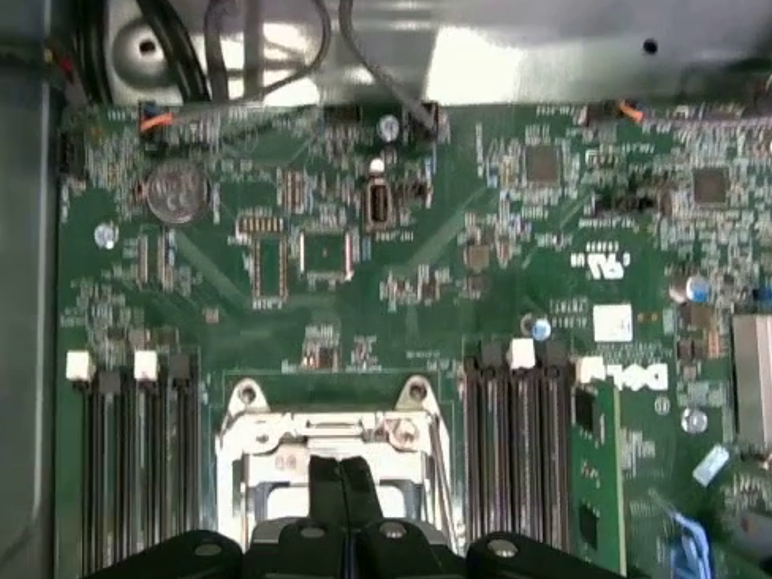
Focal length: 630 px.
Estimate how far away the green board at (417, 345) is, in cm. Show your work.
Real span ≈ 22.5 cm
Edge pixels: (58, 342), (730, 348)
Span in pixels = √((730 - 58)² + (348 - 342)²) = 672 px
Depth = focal length · real span / span in pixels = 630 · 22.5 / 672 = 21.1 cm
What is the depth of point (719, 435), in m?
0.207
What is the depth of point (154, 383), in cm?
19.4
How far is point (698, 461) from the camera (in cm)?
20.6
